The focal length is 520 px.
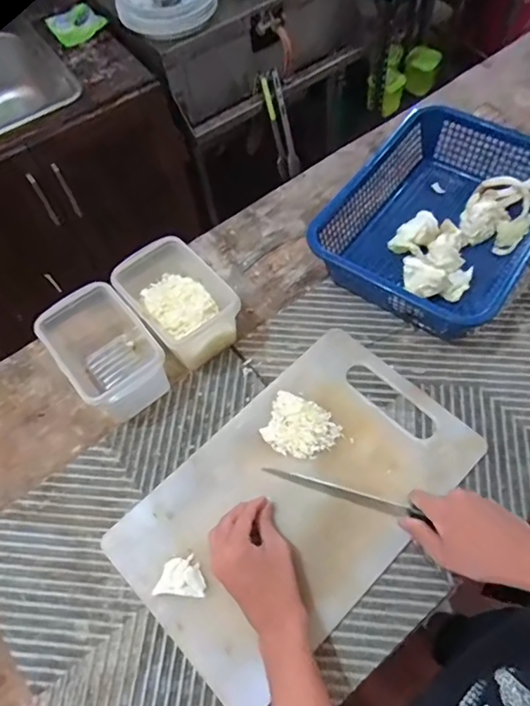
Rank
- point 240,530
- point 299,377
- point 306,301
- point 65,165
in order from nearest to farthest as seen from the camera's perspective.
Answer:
point 240,530, point 299,377, point 306,301, point 65,165

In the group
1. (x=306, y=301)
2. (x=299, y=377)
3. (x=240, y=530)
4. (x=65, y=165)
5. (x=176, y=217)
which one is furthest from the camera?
(x=176, y=217)

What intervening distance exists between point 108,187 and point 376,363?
0.89 meters

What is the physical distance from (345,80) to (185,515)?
1387 mm

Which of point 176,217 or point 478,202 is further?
point 176,217

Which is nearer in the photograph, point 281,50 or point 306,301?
point 306,301

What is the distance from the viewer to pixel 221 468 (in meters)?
0.61

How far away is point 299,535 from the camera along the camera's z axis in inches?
22.14

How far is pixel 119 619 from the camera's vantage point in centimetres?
54.6

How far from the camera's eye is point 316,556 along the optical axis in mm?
553

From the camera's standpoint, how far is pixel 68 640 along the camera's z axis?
54.1 centimetres

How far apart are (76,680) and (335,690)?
264 millimetres

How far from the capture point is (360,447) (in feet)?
2.00

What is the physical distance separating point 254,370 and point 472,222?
367 mm

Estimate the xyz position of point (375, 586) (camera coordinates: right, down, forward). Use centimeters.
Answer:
(11.8, 25.0, 53.6)

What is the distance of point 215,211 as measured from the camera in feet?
5.43

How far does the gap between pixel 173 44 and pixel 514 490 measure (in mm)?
1139

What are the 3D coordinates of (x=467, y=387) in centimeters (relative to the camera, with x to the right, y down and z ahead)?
(25.6, 4.4, 63.7)

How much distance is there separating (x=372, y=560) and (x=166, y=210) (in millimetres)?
1096

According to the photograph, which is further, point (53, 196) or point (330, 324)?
point (53, 196)

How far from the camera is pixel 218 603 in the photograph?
539mm

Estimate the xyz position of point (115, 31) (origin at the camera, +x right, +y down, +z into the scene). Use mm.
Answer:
(-344, -741, 1246)

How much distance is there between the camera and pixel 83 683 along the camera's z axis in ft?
1.70
